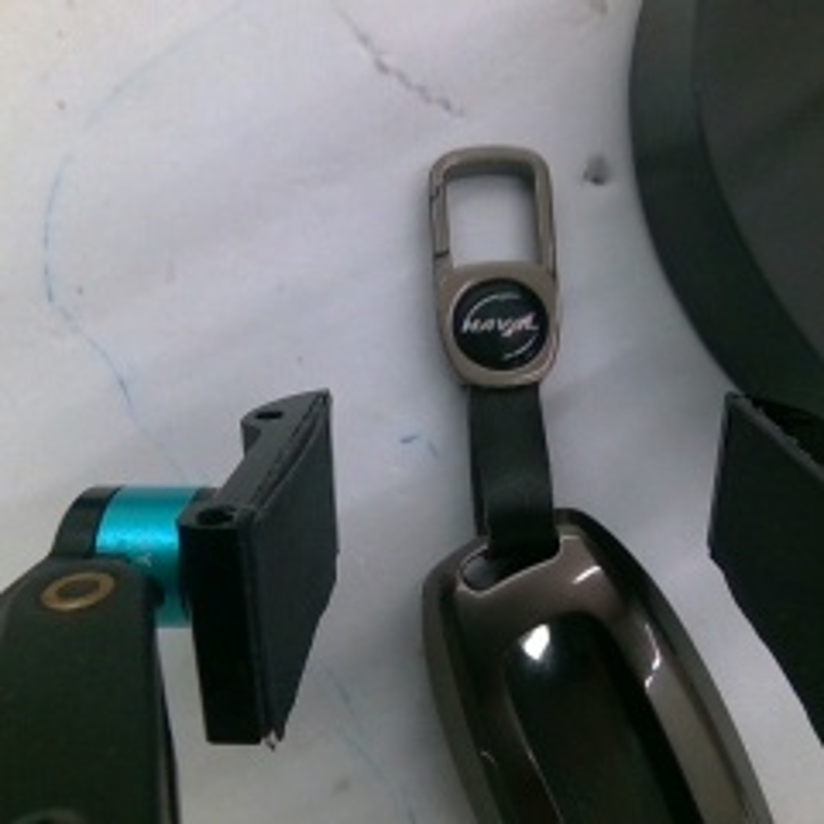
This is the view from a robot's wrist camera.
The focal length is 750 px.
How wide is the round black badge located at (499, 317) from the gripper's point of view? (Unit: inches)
0.6 inches
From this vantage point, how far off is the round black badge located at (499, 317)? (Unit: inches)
4.9 inches
